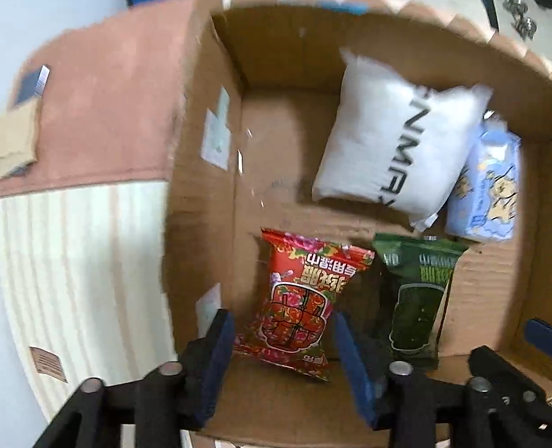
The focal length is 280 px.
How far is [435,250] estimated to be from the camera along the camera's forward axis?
18.4cm

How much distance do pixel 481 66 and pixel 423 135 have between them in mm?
70

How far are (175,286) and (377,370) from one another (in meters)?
0.103

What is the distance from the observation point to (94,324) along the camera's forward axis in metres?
0.251

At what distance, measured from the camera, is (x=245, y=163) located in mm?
219

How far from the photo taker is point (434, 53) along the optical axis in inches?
4.92

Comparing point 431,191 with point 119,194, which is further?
point 119,194

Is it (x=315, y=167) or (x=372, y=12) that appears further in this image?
(x=315, y=167)

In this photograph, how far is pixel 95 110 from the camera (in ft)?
0.768

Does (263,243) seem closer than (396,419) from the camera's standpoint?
No

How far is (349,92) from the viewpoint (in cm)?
15.3

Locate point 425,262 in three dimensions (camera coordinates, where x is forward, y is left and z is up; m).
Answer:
(0.180, -0.109, -0.027)

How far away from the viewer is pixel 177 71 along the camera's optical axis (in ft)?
0.741

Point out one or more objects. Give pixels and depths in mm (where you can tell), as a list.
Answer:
- open cardboard box [200, 188]: 154 mm
- tan card [10, 144]
- green packet [417, 292]: 173 mm
- light blue packet [484, 188]: 167 mm
- red flowered packet [304, 302]: 185 mm
- white pillow pack [395, 147]: 149 mm

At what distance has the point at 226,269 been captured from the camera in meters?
0.206

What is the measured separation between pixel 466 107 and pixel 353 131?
0.270ft

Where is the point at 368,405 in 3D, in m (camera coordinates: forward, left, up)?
(0.062, -0.026, -0.051)

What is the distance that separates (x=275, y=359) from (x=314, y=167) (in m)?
0.154
